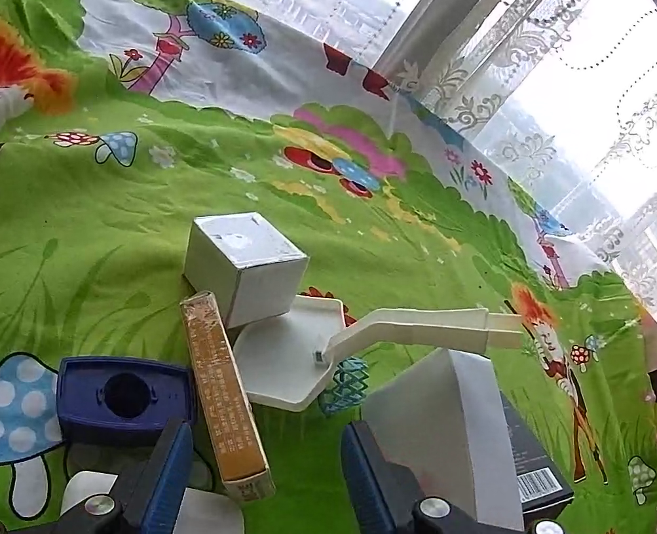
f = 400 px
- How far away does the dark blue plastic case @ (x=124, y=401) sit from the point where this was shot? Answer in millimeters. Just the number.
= 119
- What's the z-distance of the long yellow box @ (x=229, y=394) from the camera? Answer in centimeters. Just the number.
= 12.6
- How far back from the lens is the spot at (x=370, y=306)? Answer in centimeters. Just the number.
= 27.0
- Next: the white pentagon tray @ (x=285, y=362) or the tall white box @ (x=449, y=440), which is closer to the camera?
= tall white box
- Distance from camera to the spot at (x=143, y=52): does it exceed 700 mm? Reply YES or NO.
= NO
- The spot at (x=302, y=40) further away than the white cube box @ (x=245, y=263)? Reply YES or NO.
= YES
